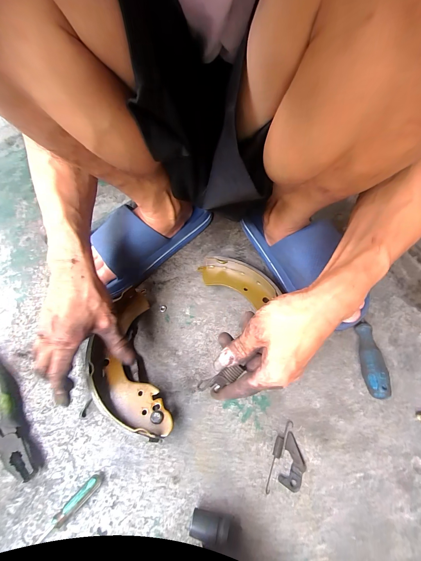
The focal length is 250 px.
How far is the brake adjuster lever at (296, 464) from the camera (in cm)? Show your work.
Endpoints: (291, 431), (281, 484)
Actual size ≈ 6.0 cm
Apparent size = sqrt((291 - 281)^2 + (484 - 431)^2) = 54 px
Depth = focal length * actual size / apparent size = 250 * 6.0 / 54 = 27.8 cm
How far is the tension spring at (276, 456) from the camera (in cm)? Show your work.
Endpoints: (290, 420), (265, 492)
Actual size ≈ 8.8 cm
Apparent size = sqrt((290 - 265)^2 + (492 - 420)^2) = 76 px
Depth = focal length * actual size / apparent size = 250 * 8.8 / 76 = 28.9 cm
